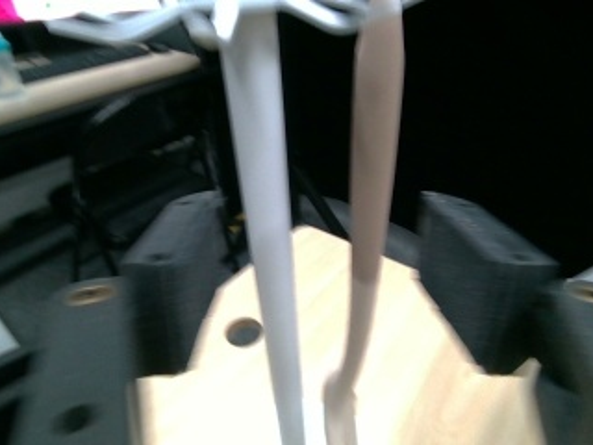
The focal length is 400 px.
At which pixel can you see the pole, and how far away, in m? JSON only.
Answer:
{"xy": [267, 230], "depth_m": 0.173}

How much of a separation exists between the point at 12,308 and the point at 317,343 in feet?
4.593

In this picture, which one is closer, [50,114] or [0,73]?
[50,114]

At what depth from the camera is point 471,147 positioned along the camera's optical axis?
1227mm

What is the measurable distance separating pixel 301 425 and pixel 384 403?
21.9 cm

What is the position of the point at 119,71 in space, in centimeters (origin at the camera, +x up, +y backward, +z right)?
(47.6, -125.9, -55.7)

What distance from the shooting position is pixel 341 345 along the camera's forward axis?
518 millimetres

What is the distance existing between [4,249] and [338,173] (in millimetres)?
1467

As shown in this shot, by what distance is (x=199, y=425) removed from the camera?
0.436 meters

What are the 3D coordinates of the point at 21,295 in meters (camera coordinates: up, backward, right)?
(-0.274, -1.490, -1.030)

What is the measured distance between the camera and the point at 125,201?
1201 millimetres

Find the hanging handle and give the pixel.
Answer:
(375, 167)

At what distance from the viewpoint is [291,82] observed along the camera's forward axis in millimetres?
1481

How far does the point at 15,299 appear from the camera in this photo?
1473 mm

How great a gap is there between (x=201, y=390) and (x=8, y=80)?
105.5 centimetres

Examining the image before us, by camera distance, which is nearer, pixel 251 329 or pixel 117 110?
pixel 251 329

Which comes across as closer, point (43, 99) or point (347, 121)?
point (43, 99)

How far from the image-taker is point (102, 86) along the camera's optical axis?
1.133 meters

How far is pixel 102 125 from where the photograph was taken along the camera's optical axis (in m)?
0.914
